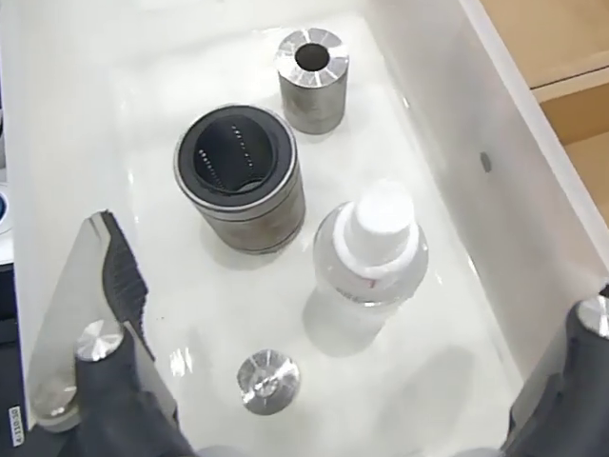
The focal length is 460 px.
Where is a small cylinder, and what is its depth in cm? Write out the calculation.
Pixel: (312, 59)
Endpoints: (307, 29), (323, 133)
Size in the image = sqrt((323 - 307)^2 + (133 - 29)^2) = 105 px
Actual size ≈ 5.5 cm
Depth = focal length * actual size / size in the image = 460 * 5.5 / 105 = 24.1 cm
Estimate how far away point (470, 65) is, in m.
0.20
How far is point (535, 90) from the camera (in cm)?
21.8
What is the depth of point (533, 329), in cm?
21.8
